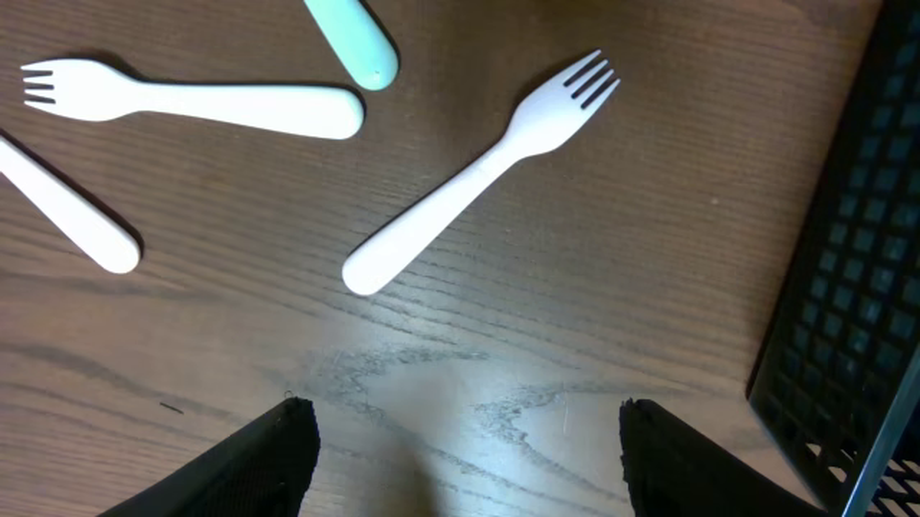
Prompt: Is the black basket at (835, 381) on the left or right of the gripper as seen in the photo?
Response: right

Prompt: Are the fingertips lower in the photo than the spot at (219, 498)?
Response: no

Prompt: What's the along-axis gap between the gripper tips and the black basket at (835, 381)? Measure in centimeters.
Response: 7.4 centimeters

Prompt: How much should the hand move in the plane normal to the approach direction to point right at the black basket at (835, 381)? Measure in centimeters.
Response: right 14.9 centimeters, down 5.2 centimeters

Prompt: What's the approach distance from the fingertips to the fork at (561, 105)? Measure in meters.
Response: 0.143 meters

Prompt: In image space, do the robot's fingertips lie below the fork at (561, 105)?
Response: yes

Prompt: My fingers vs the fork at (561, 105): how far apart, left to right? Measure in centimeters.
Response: right 4.3 centimeters

